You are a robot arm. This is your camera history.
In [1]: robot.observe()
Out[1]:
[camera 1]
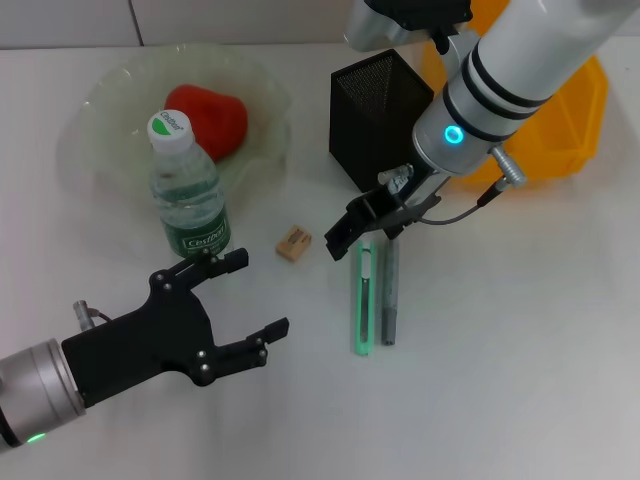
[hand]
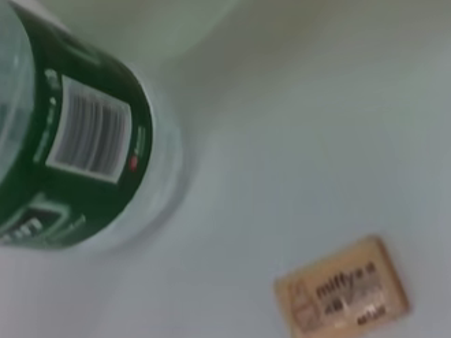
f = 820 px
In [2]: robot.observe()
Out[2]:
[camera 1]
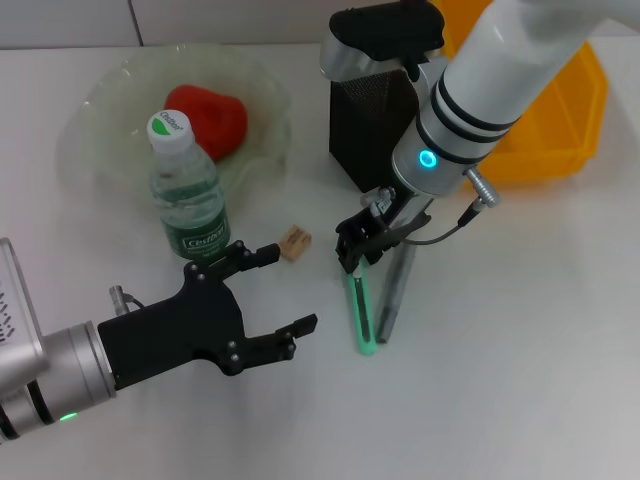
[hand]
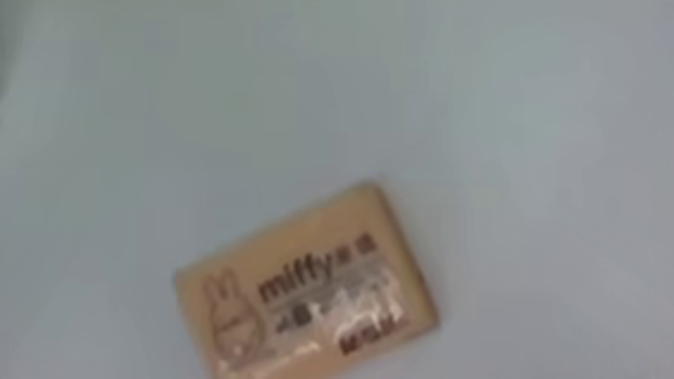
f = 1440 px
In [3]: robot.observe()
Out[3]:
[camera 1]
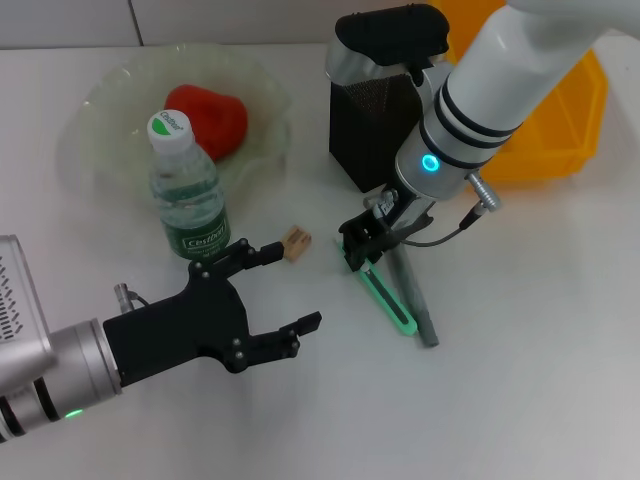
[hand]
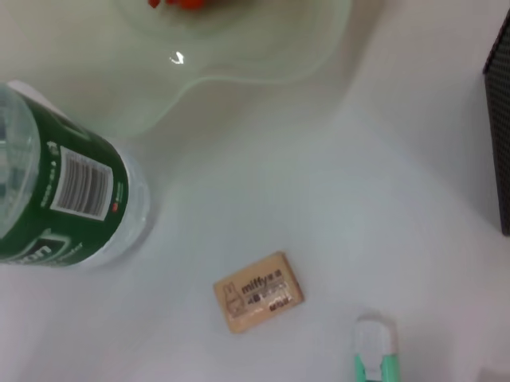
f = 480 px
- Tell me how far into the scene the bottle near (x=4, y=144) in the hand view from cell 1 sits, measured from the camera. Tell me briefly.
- Around 17.2 cm.
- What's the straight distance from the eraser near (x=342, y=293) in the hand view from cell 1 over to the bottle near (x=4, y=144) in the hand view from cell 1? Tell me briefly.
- Around 9.6 cm.
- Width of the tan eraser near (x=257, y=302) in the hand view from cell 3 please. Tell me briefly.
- About 2.2 cm, judging by the image.
